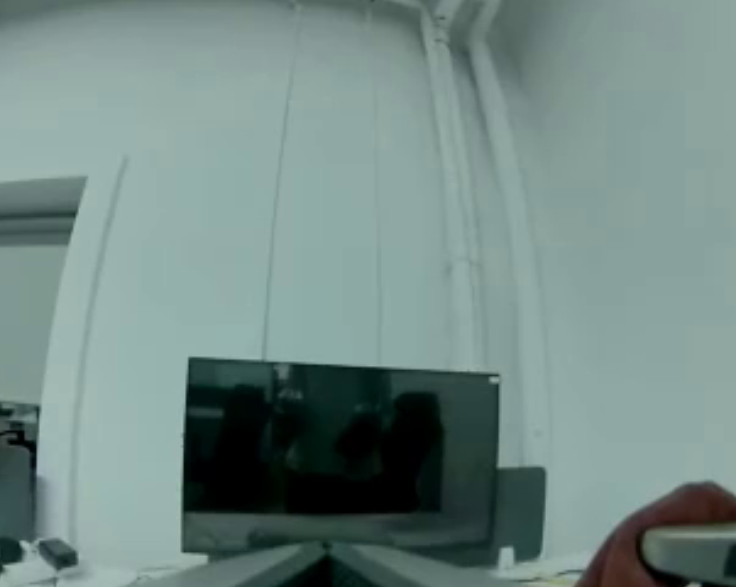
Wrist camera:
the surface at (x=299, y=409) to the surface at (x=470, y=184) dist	87.0 cm.
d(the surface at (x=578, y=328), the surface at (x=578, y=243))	28.3 cm.
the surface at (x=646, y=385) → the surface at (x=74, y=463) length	144.8 cm.
